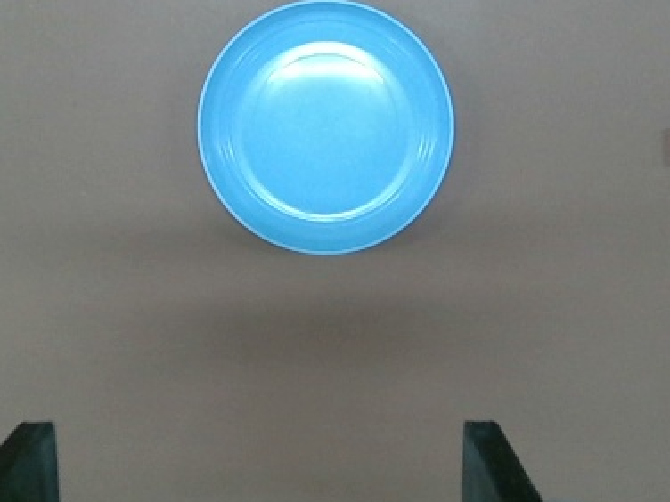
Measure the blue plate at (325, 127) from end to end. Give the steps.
True size ~ 19.7 cm
Edges: (196, 127), (453, 127)
Apparent size = 453 - 196 = 257 px
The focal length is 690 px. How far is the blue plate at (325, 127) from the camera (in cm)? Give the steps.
Distance = focal length * true size / apparent size = 690 * 19.7 / 257 = 52.9 cm
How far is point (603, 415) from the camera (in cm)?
57.6
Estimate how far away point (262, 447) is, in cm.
58.6
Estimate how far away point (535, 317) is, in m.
0.567
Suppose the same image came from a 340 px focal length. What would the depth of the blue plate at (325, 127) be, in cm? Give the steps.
Distance = focal length * true size / apparent size = 340 * 19.7 / 257 = 26.1 cm
